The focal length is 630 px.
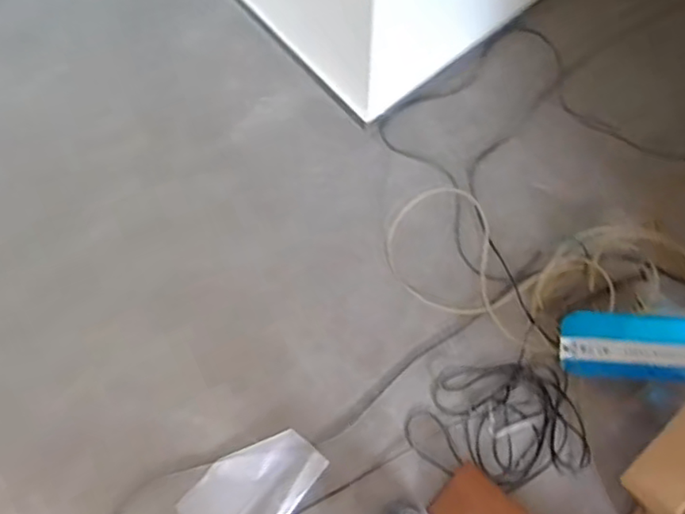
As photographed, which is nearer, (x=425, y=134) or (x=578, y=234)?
(x=578, y=234)

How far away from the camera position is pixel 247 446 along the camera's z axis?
4.908 ft

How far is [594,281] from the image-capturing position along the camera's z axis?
1.567 meters

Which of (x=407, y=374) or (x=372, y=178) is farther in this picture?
(x=372, y=178)

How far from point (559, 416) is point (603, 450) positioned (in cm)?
12.3

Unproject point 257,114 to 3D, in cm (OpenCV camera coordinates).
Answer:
(-23.7, -39.8, 178.3)

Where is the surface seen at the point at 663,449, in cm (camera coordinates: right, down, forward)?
(66.2, 39.6, 126.5)

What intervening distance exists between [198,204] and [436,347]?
2.411 ft

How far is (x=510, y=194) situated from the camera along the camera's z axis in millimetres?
1716

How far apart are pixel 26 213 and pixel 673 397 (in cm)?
170.7

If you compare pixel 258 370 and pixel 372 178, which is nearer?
pixel 258 370

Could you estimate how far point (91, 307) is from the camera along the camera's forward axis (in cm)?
163.7

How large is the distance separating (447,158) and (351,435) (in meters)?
0.804

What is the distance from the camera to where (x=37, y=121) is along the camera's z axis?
1.877 metres

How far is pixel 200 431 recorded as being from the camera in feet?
4.958

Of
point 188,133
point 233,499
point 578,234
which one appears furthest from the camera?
point 188,133

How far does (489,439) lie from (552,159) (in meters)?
0.766

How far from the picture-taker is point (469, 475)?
55.15 inches

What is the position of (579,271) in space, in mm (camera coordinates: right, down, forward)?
(604, 37, 1579)

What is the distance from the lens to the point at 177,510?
4.709 ft

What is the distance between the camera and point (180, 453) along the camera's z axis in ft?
4.904

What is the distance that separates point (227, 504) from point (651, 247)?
3.998ft

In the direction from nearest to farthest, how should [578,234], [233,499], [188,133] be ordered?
[233,499]
[578,234]
[188,133]
